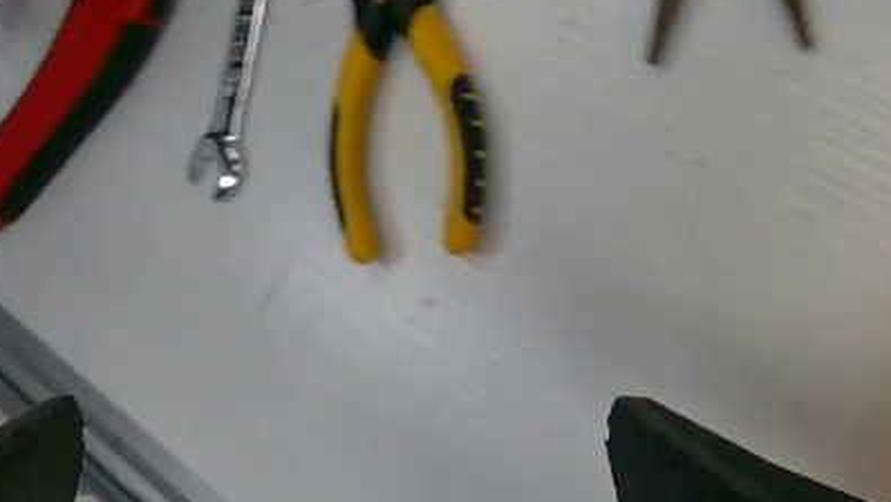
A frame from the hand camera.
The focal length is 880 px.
Question: Please report the distance between the fingertips and the metal rail seen at (189, 489). A rough figure will do.
Answer: 23cm.

